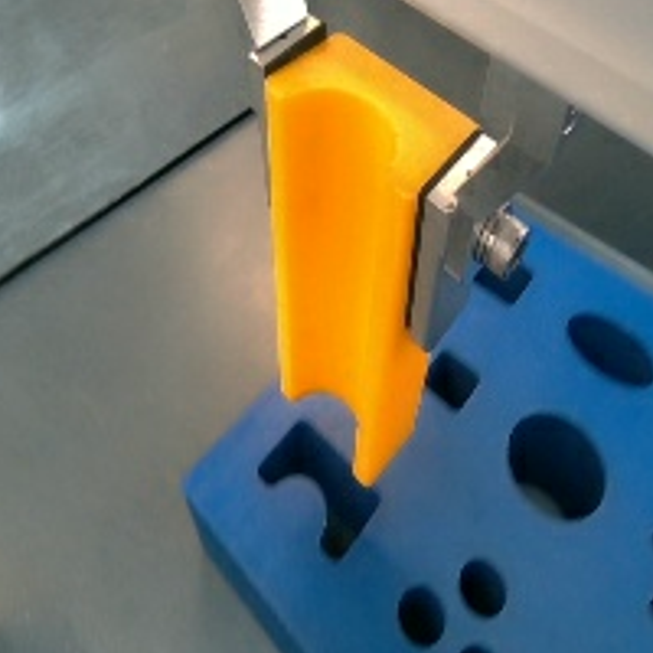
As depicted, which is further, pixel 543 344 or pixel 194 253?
pixel 194 253

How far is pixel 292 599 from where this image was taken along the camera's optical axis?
0.651 ft

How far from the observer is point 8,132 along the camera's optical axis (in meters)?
0.380

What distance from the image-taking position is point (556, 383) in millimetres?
248

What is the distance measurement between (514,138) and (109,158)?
0.386 m

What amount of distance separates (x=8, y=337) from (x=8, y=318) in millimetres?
15

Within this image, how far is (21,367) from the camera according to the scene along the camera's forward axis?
0.332m

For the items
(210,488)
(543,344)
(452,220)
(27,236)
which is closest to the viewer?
(452,220)

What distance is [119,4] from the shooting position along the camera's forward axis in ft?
1.406

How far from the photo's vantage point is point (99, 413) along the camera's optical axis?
310 mm

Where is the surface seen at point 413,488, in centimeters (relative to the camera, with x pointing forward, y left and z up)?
(22.2, -3.8, -5.3)

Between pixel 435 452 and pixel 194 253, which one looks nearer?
pixel 435 452

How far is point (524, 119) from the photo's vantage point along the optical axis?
0.100 meters

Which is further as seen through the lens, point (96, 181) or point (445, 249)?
point (96, 181)

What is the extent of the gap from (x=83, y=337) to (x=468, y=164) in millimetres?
309

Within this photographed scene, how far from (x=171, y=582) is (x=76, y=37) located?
333mm

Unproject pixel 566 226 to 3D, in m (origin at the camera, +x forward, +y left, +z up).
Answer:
(0.382, -0.181, 0.056)

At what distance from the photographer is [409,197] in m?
0.104

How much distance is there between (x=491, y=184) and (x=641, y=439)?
0.180 metres

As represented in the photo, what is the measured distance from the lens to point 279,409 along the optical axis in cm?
24.6

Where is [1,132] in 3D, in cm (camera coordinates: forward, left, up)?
(37.8, 23.8, 10.7)

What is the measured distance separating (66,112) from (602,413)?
0.403 meters

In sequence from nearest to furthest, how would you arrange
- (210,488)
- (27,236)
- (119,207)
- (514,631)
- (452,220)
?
(452,220) → (514,631) → (210,488) → (27,236) → (119,207)
